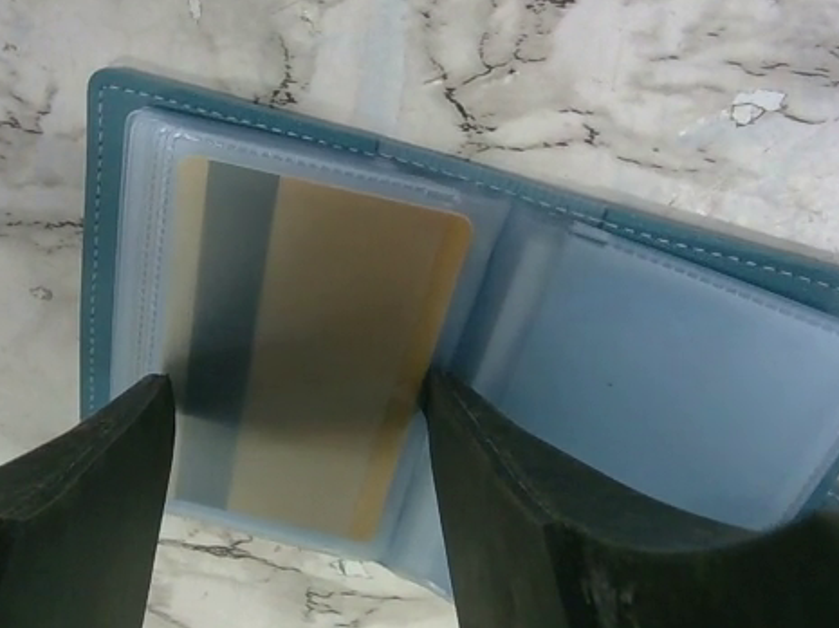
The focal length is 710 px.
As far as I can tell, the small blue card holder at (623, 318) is 5 inches from the camera.
